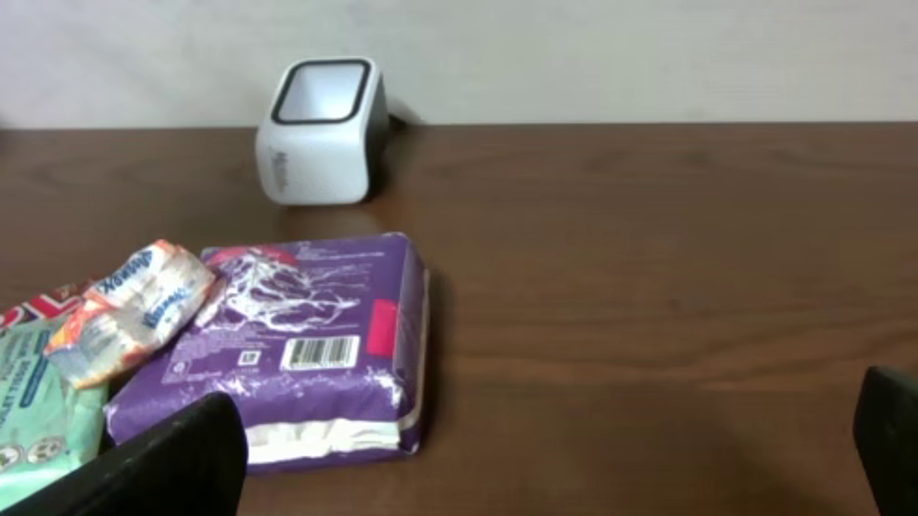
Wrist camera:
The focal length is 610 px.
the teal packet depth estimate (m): 0.272
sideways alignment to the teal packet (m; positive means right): -0.233
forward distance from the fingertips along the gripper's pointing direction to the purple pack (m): 0.153
